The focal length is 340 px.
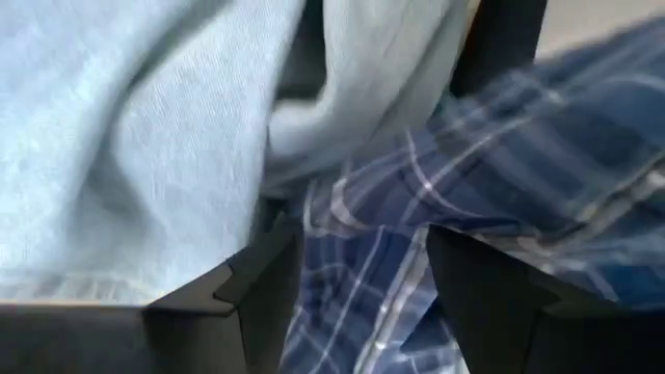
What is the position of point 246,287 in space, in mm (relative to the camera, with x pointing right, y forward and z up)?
(-17, 66, -19)

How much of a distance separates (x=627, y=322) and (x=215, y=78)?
0.357 feet

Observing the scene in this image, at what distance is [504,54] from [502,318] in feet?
0.500

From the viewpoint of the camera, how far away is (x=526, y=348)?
0.204 ft

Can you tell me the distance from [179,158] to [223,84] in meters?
0.029

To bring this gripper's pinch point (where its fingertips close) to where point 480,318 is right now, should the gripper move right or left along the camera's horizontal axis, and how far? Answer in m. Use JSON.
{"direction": "right", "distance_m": 0.024}

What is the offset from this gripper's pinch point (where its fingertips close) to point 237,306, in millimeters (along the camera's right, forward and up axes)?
(-27, -50, -3)

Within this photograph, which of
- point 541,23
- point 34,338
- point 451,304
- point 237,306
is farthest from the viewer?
point 541,23

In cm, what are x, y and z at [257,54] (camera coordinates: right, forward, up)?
(-2.3, 10.4, 4.1)

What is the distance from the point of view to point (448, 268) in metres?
0.093

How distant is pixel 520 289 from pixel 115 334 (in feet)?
0.216

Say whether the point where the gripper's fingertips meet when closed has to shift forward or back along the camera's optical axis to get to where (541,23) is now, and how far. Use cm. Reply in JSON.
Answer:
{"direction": "forward", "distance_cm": 5.3}

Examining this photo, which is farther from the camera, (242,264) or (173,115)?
(173,115)

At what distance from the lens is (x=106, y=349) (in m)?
0.036

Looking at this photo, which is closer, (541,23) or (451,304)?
(451,304)

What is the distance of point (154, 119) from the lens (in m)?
0.107

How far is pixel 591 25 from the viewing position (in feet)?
0.498

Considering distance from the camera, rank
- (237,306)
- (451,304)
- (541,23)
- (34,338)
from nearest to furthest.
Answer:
(34,338) → (237,306) → (451,304) → (541,23)

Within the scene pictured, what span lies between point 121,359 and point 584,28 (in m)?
0.204

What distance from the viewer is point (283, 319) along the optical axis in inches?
3.51

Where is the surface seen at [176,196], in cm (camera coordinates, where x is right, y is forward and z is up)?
(-5.4, 11.7, -0.3)

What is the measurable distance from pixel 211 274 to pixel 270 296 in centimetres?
1.5

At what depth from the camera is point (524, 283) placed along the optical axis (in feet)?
0.218

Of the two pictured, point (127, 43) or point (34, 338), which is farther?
point (127, 43)

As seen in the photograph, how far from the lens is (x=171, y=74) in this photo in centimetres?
10.3

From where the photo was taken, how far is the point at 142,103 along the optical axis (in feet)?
0.347

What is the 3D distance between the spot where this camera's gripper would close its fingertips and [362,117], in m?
0.047
